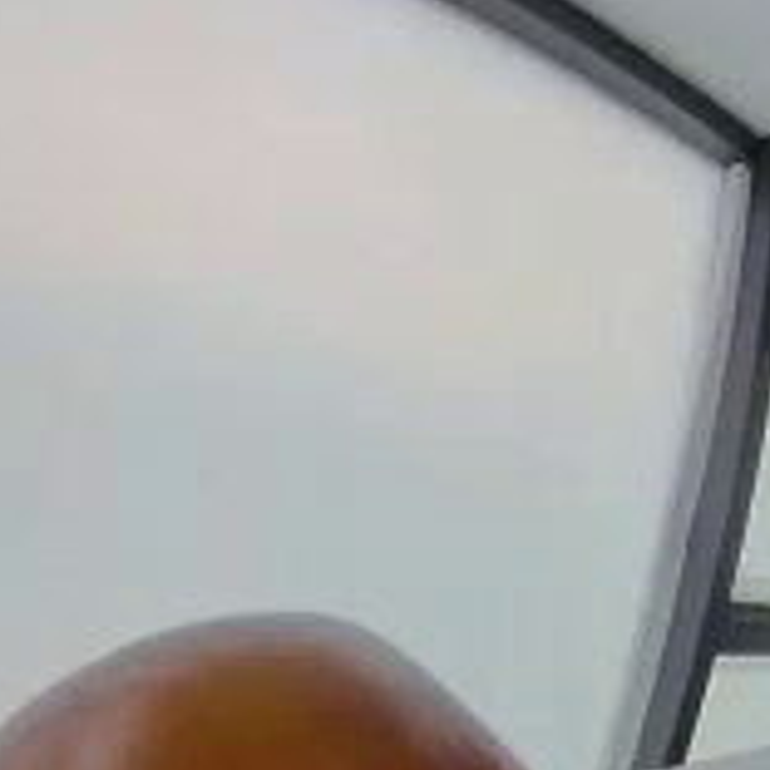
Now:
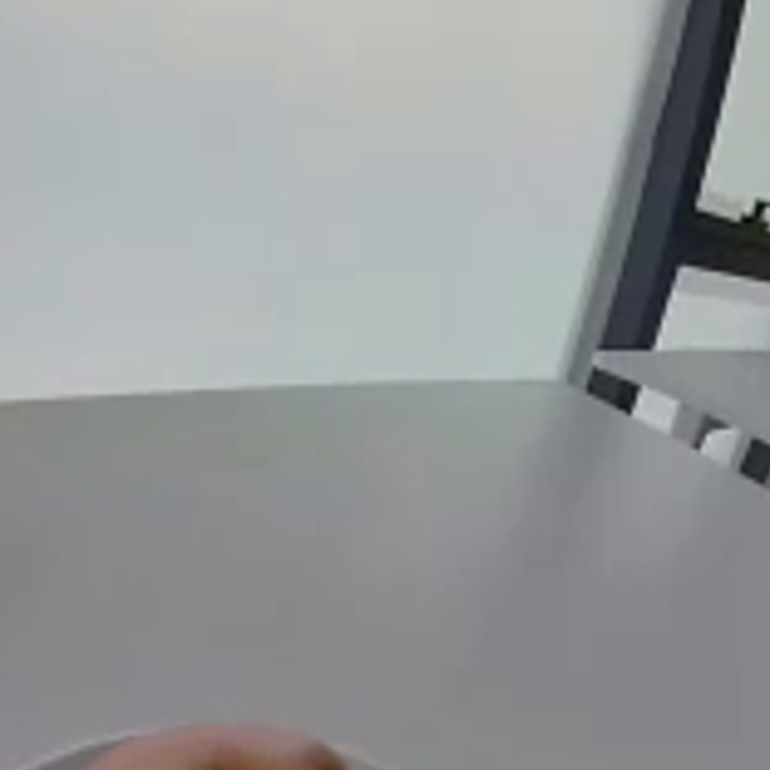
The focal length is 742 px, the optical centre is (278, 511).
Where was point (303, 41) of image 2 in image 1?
[354, 492]
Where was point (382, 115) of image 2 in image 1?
[425, 550]
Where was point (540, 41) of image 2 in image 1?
[574, 468]
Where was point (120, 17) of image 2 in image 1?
[196, 478]
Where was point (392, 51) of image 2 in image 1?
[435, 494]
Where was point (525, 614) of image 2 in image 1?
out of view
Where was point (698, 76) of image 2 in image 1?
[727, 482]
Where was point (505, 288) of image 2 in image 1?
[545, 690]
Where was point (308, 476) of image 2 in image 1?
out of view
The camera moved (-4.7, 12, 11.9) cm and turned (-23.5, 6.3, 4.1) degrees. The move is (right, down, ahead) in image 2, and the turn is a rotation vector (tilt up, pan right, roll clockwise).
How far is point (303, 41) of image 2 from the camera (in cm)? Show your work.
Same point in image 1: (354, 492)
Lens distortion: too large to triangulate
Estimated depth ≈ 75.8 cm
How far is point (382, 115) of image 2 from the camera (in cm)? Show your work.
Same point in image 1: (425, 550)
Lens distortion: too large to triangulate
Estimated depth ≈ 85.7 cm
